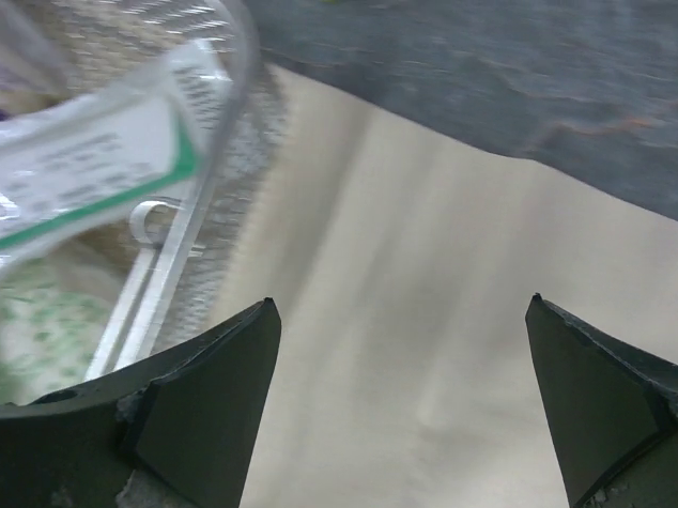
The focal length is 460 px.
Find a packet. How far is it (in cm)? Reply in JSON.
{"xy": [58, 166], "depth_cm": 17.6}
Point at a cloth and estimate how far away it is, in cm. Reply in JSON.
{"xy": [414, 230], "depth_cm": 21.2}
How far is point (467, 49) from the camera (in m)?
0.211
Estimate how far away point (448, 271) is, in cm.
21.4
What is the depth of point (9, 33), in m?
0.201
